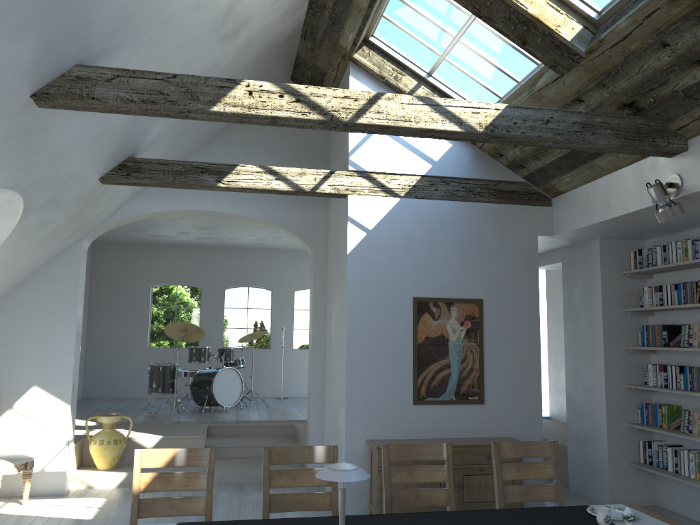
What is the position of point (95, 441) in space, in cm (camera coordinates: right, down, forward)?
(-284, 200, 677)

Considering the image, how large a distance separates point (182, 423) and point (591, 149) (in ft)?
21.0

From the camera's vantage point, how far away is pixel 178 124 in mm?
5907

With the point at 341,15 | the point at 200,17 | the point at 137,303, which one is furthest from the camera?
the point at 137,303

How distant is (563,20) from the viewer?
4321 millimetres

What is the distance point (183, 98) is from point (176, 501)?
96.9 inches

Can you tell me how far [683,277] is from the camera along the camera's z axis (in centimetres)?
603

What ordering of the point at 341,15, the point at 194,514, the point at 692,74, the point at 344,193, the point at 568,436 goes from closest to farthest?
the point at 194,514 → the point at 692,74 → the point at 341,15 → the point at 344,193 → the point at 568,436

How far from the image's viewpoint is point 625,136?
14.6 ft

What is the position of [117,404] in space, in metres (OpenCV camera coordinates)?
(-3.95, 2.41, 10.32)

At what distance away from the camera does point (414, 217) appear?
20.1 ft

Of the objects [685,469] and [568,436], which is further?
[568,436]

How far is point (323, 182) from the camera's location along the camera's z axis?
19.7 feet

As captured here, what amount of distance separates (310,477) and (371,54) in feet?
13.9

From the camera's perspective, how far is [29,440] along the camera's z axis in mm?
6359

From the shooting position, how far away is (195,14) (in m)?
4.31

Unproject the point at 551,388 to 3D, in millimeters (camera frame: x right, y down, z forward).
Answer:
(3119, 1954, 9391)

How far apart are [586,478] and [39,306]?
20.4ft

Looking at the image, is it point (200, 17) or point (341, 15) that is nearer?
point (200, 17)

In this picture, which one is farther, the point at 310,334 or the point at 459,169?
the point at 310,334

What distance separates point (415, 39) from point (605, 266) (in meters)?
3.10

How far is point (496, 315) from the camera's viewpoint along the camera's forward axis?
618 centimetres

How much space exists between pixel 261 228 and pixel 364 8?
522 cm
